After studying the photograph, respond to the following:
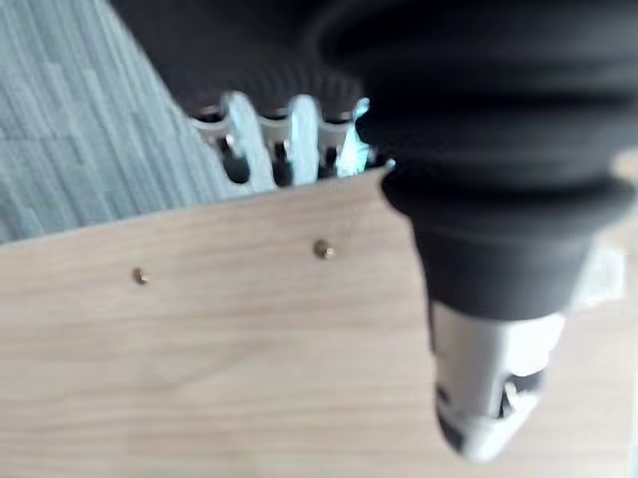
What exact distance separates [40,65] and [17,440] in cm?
88.4

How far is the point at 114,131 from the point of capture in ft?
2.803

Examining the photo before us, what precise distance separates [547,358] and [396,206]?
9.3cm

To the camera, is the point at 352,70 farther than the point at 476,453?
No

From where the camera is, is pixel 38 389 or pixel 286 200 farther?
pixel 38 389

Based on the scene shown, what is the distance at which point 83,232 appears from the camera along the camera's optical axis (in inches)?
5.74

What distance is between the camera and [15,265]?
0.159 meters

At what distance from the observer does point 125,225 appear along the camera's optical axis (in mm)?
140

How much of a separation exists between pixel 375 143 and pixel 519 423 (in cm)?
12.4

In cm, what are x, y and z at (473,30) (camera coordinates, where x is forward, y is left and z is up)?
(3.6, -1.8, 2.6)

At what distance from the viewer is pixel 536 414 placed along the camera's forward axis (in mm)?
113

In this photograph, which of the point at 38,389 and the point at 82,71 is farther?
the point at 82,71

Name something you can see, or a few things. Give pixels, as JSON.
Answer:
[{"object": "door panel", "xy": [229, 358]}]

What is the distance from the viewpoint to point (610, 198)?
45 mm

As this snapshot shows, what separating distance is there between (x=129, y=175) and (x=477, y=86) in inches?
41.34

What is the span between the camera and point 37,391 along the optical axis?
0.173m

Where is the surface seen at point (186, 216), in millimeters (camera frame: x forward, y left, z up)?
(133, 61, 13)

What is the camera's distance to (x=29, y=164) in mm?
645
